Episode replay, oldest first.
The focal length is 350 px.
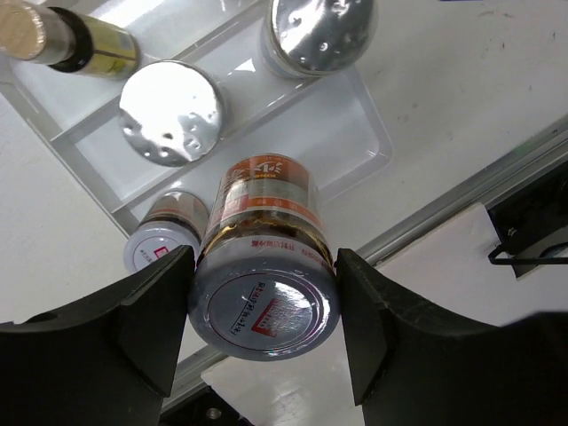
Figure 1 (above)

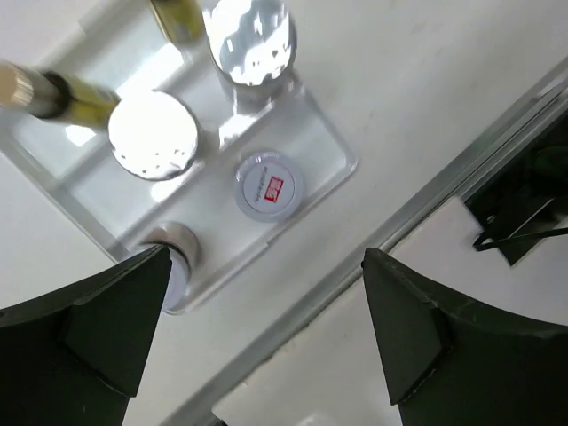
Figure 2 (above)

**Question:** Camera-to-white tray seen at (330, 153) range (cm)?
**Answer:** 39.3cm

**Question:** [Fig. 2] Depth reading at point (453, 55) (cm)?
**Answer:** 38.6cm

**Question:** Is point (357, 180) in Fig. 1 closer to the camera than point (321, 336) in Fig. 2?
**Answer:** Yes

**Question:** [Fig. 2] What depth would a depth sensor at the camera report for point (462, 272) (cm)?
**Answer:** 43.5cm

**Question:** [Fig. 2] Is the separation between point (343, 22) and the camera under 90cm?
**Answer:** Yes

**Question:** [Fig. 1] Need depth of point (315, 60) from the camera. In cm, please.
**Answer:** 19.1cm

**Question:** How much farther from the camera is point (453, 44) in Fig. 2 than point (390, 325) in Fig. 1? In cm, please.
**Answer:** 30.8cm

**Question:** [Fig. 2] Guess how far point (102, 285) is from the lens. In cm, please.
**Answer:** 9.9cm

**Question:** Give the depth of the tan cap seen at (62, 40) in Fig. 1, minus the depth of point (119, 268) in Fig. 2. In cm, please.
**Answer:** 7.3cm

